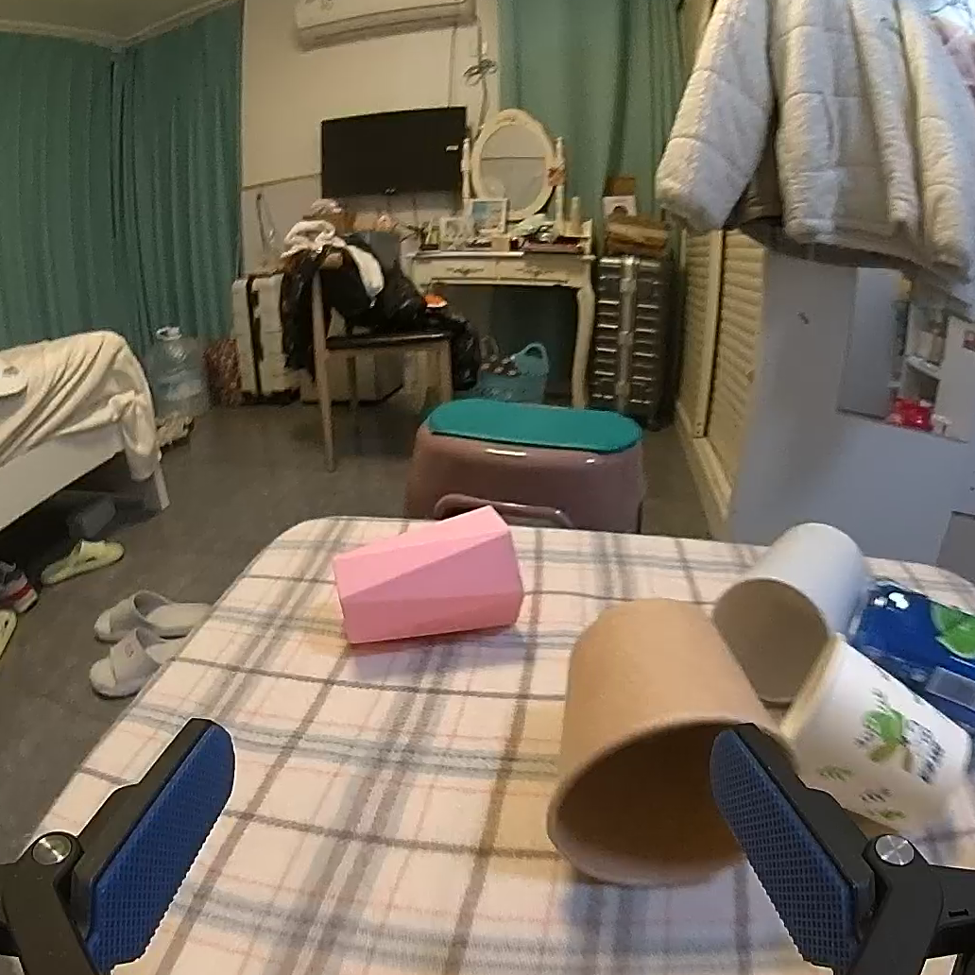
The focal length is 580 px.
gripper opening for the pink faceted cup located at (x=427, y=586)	0.06 metres.
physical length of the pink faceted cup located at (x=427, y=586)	0.10 metres.
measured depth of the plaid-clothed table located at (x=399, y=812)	0.23 metres.
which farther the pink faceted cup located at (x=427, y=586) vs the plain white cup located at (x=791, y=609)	The pink faceted cup.
